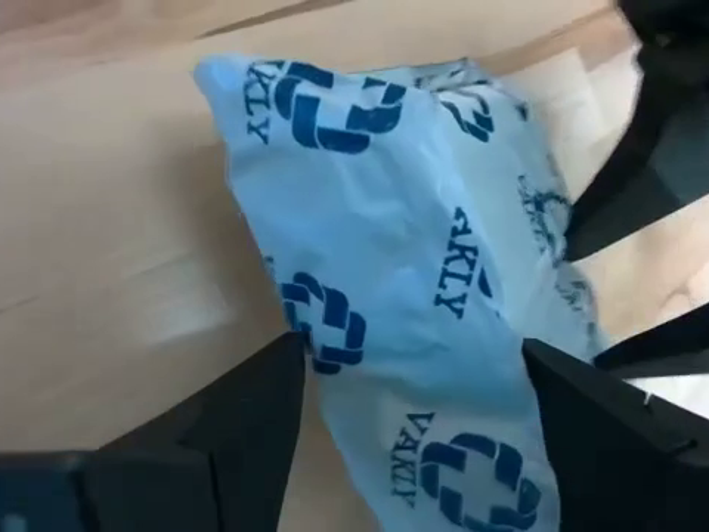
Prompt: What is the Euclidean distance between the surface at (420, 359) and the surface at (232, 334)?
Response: 5.9 cm or so.

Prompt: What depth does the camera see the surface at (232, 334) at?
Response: Its depth is about 13.3 cm.

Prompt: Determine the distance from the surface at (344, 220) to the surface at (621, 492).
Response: roughly 6.5 cm

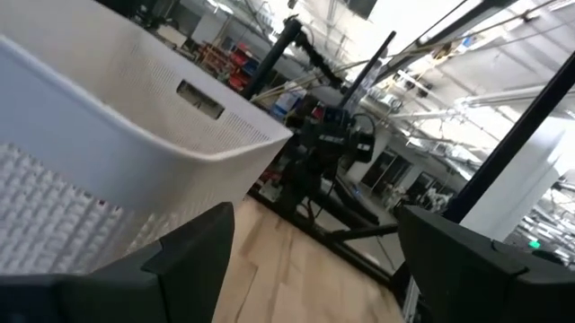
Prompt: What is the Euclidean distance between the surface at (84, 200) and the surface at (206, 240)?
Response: 4.3 cm or so.

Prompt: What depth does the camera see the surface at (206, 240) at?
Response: Its depth is about 7.9 cm.

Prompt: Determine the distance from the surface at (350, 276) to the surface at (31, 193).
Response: roughly 65.7 cm

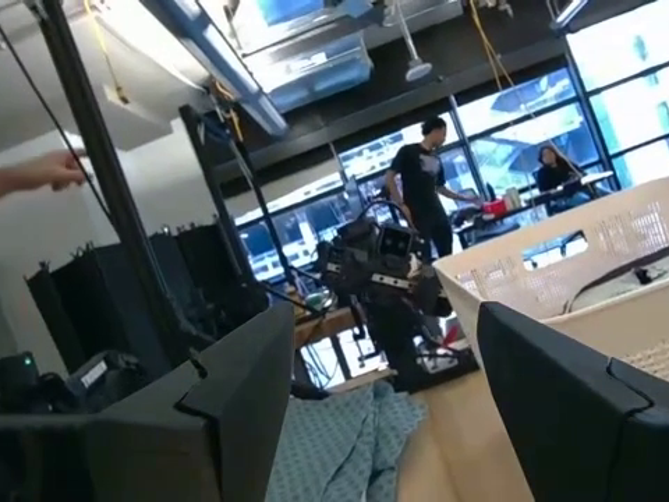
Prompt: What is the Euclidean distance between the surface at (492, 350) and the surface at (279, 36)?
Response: 401.8 cm or so.

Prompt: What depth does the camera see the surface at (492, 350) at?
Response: Its depth is about 9.7 cm.

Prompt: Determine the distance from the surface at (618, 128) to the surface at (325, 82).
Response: roughly 265.5 cm

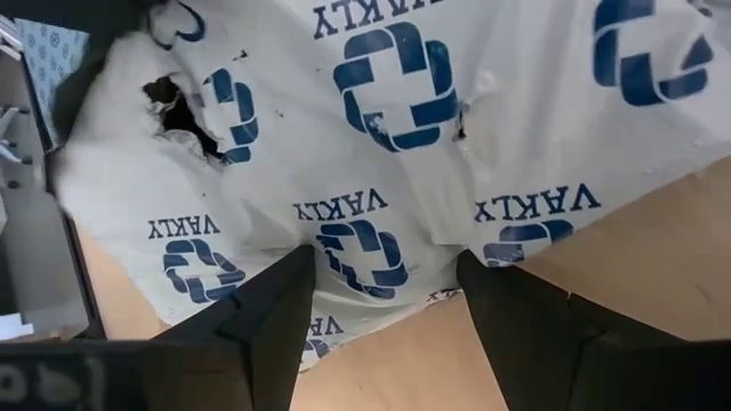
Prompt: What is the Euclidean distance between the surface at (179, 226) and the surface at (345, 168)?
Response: 5.7 cm or so.

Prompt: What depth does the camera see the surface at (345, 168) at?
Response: Its depth is about 8.6 cm.

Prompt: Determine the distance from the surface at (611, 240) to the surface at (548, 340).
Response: roughly 2.5 cm

